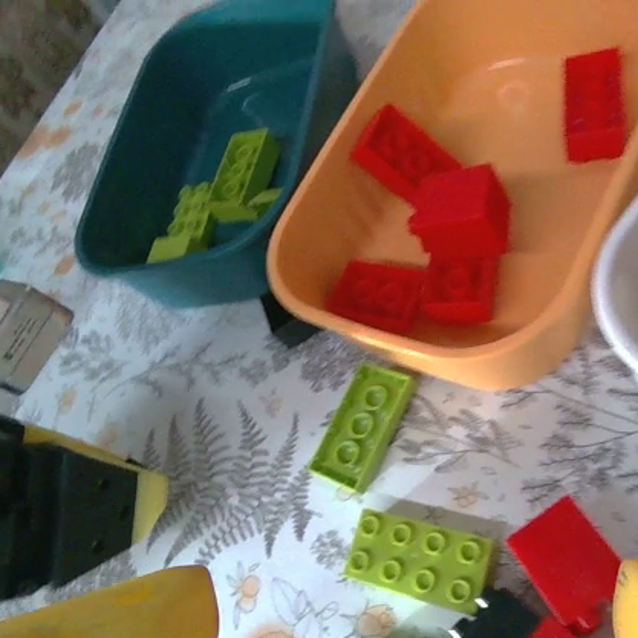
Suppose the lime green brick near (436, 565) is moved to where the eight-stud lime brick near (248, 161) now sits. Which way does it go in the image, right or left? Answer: left
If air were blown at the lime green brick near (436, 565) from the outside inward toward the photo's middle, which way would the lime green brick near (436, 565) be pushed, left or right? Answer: left
